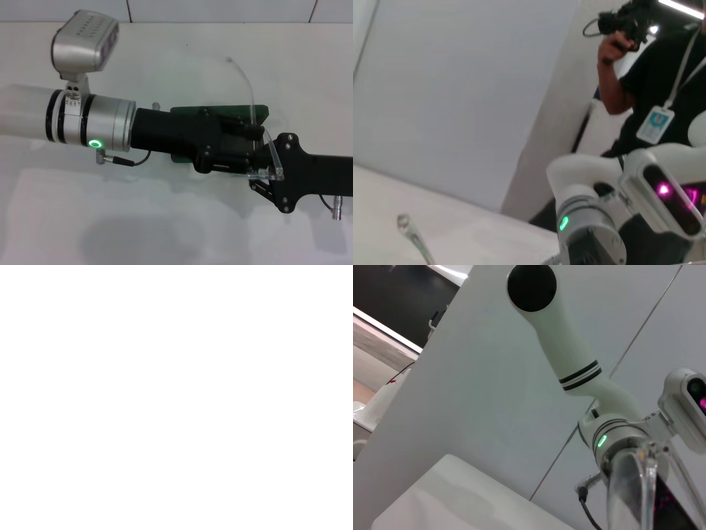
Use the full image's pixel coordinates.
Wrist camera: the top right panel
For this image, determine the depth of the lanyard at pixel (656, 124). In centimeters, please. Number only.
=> 92.5
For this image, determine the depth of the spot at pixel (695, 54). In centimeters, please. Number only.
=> 89.4
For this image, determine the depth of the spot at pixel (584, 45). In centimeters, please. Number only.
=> 152.9
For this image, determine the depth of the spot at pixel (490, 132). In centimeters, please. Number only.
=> 74.0
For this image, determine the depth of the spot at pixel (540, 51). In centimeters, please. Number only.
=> 71.5
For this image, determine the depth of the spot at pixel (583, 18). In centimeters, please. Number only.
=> 155.7
